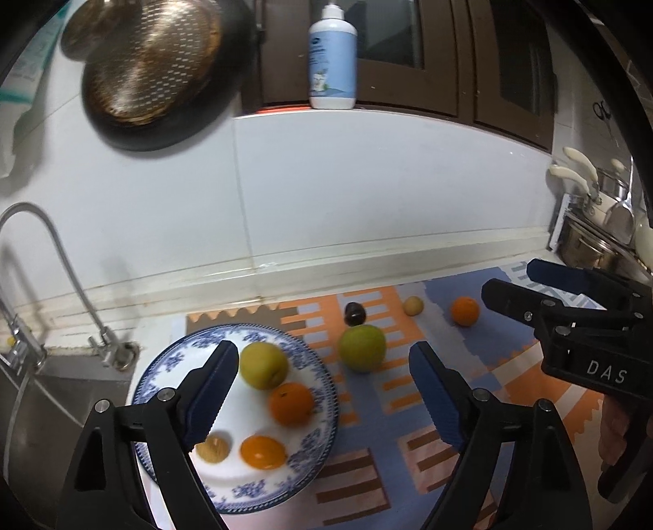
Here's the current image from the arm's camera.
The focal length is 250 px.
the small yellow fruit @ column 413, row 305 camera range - 30.5 centimeters
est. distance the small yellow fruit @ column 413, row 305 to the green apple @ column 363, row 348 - 11.4 centimeters
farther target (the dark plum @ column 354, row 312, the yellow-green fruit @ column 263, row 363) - The dark plum
